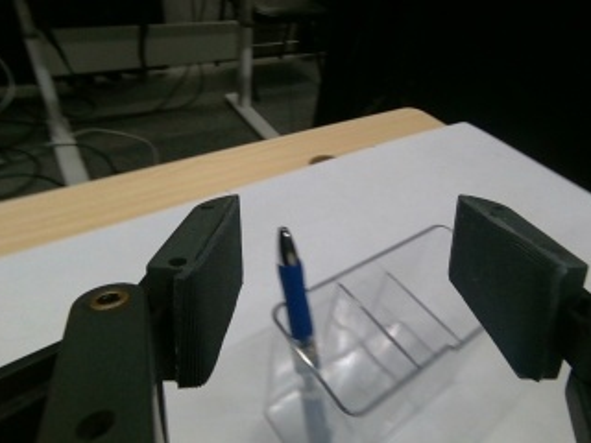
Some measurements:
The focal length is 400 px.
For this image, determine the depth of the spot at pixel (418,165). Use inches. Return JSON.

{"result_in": 19}

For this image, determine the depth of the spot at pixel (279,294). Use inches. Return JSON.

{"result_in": 13}

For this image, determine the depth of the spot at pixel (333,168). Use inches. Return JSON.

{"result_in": 18}

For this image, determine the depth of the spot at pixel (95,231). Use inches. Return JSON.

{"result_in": 14}

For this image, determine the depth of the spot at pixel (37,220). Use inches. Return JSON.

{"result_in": 15}

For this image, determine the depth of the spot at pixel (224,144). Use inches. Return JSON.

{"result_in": 67}

